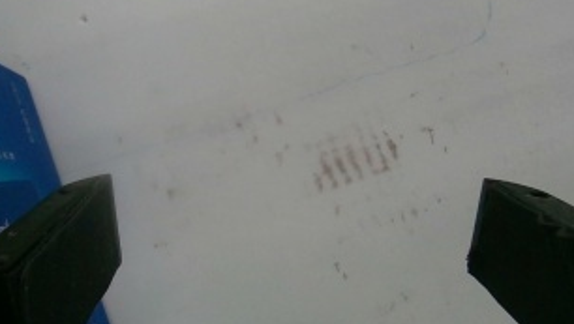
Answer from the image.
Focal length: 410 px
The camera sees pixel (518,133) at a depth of 13.8 inches.
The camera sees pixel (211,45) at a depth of 12.7 inches.
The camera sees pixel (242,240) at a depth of 12.5 inches.
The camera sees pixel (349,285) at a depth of 12.9 inches.
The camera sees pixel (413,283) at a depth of 13.1 inches.
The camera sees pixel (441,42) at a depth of 13.6 inches.
